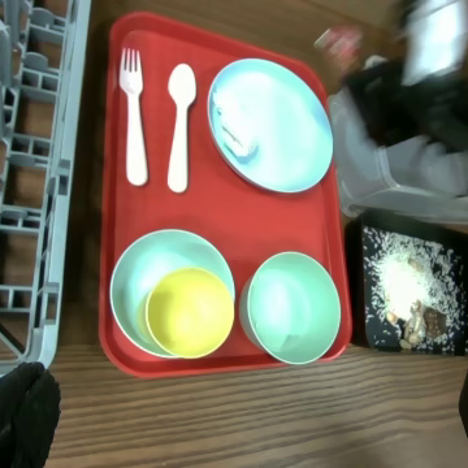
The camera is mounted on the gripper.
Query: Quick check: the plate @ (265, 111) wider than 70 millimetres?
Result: yes
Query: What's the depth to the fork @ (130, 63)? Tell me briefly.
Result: The depth is 469 millimetres.
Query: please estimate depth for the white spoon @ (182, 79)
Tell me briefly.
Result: It's about 494 millimetres away.
